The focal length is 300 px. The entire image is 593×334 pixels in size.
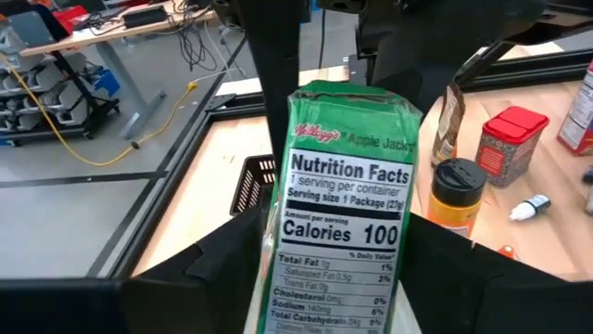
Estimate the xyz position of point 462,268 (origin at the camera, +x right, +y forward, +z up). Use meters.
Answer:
(0.035, 0.064, -0.021)

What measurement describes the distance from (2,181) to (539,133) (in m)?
3.236

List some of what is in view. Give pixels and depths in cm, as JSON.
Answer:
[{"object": "green packet", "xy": [341, 213], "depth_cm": 8.1}]

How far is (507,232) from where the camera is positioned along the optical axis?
343 millimetres

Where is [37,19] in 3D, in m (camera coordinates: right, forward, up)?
(-1.622, 1.844, 0.928)

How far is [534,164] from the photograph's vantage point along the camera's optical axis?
404 millimetres

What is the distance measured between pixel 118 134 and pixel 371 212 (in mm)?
2883

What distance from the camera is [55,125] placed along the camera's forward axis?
242.8cm

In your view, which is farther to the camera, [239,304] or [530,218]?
[530,218]

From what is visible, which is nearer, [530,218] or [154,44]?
[530,218]

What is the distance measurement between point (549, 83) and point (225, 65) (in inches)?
119.41

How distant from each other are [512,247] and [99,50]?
2.821 metres

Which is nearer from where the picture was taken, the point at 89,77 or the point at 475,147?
the point at 475,147

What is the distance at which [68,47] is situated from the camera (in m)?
1.890

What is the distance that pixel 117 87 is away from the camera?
9.973 feet

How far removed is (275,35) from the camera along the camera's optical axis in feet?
0.289

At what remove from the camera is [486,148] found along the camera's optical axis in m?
0.372

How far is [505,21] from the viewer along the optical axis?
8.4cm
